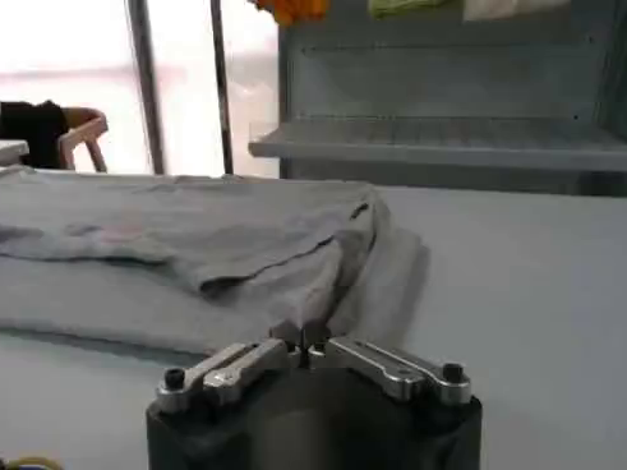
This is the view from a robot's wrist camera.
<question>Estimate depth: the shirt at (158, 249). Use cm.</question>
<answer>~34.0 centimeters.</answer>
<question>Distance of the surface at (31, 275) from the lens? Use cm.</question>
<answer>~31.7 centimeters.</answer>
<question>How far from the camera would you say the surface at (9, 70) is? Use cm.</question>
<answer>~194.5 centimeters.</answer>
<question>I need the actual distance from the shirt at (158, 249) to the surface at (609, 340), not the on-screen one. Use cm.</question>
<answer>~31.3 centimeters.</answer>
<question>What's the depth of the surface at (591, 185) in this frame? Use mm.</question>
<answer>~1250 millimeters.</answer>
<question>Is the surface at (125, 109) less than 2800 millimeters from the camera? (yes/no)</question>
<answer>Yes.</answer>
